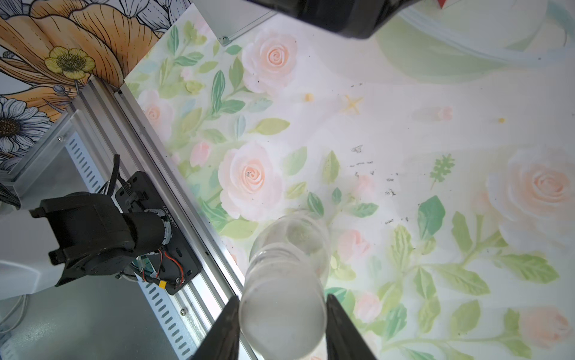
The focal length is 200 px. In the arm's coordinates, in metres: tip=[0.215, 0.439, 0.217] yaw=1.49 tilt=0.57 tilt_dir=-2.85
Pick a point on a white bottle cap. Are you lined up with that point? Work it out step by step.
White bottle cap: pixel (281, 321)
Spot straight below the gripper: (283, 303)
Gap right in the picture: about 0.001 m
Gap up in the picture: about -0.003 m
Picture right, in the arm's axes = (cos(yaw), sin(yaw)) = (cos(1.49), sin(1.49)) = (0.081, 0.997)
Picture up, in the arm's axes = (-sin(yaw), cos(yaw)) = (-0.997, 0.081)
Move = gap right * picture right + gap up * picture up = 0.001 * (0.081, 0.997) + (-0.003) * (-0.997, 0.081) = (0.003, 0.001) m
Target = tip + move = (0.215, 0.439) + (0.003, 0.001) = (0.218, 0.440) m
Distance to move = sqrt(0.003^2 + 0.001^2) = 0.003 m
Lined up (within 0.02 m)? 0.003 < 0.02, so yes
